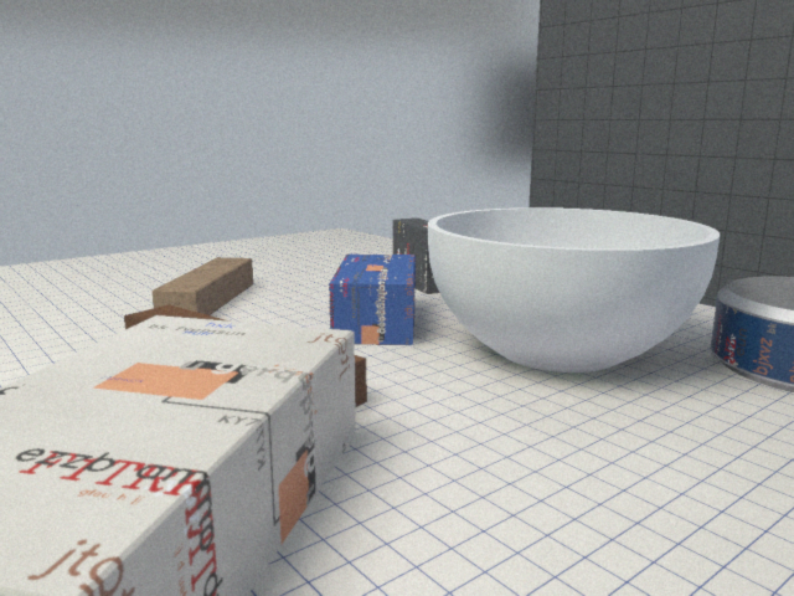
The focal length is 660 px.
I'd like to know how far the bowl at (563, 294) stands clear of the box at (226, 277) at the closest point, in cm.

~13.5cm

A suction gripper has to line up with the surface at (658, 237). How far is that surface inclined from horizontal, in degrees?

~85 degrees

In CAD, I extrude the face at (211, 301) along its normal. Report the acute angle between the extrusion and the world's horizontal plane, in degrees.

~0 degrees

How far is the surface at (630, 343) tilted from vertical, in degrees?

~37 degrees

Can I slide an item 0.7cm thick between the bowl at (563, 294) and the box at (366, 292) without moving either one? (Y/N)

Y

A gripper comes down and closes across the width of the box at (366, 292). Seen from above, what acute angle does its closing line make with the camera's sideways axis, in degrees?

~2 degrees

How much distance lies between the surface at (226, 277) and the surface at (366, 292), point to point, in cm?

~12.2cm

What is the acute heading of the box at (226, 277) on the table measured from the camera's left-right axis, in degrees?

~83 degrees

